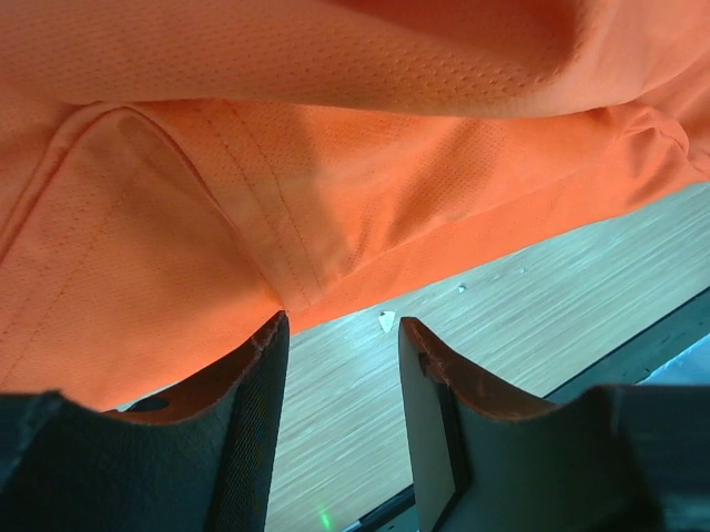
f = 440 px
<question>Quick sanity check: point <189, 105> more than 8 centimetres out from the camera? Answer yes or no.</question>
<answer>yes</answer>
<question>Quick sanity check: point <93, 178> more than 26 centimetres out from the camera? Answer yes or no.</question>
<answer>no</answer>
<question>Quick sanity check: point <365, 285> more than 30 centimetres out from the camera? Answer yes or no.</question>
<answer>no</answer>
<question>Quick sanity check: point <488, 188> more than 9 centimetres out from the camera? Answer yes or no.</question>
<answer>yes</answer>
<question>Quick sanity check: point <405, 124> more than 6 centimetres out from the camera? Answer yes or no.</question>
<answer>yes</answer>
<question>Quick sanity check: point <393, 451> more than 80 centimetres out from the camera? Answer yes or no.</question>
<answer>no</answer>
